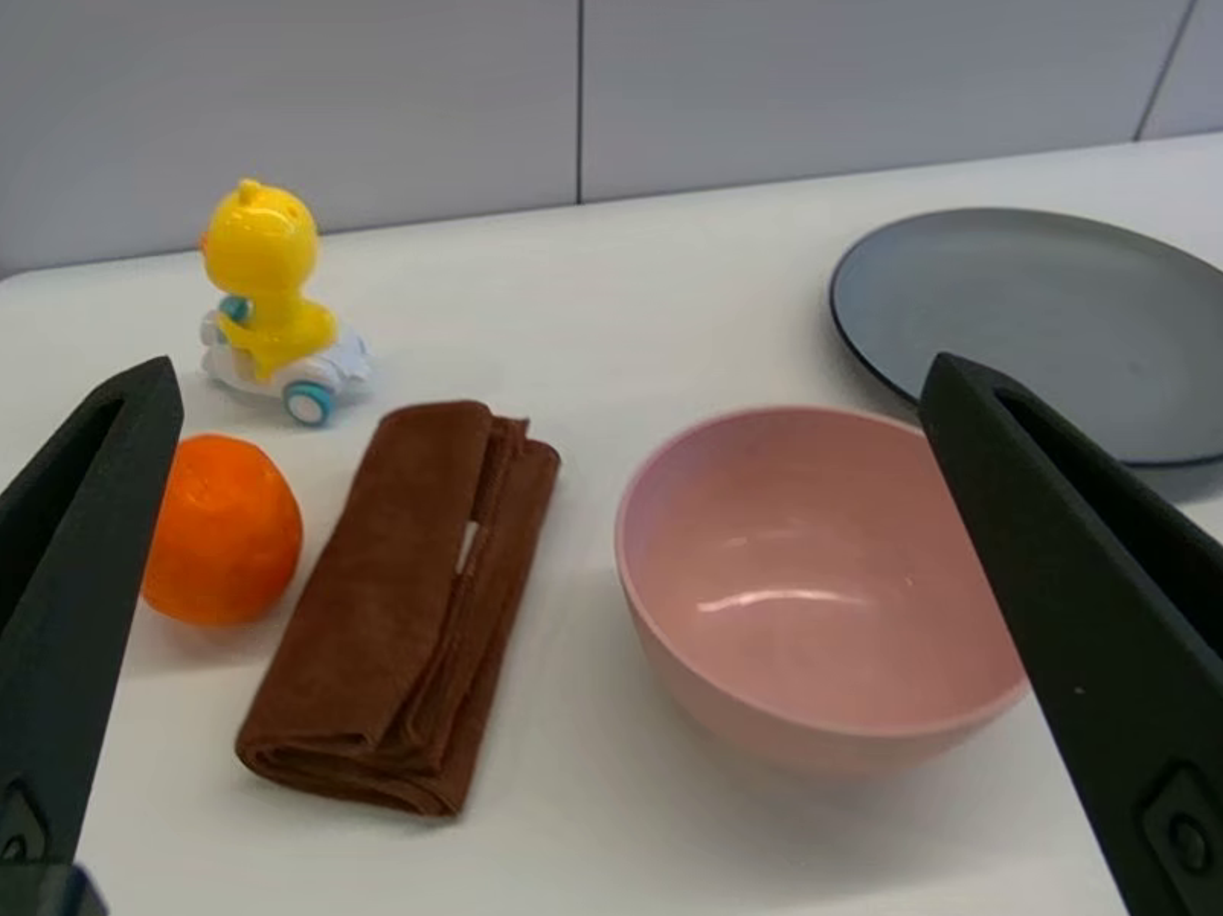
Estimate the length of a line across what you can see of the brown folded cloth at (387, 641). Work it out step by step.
True size ≈ 17.4 cm
Opposite edges: (343, 799), (455, 401)
Apparent size = sqrt((455 - 343)^2 + (799 - 401)^2) = 413 px
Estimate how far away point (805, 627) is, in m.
0.387
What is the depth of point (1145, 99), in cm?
67.4
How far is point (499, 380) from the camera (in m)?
0.534
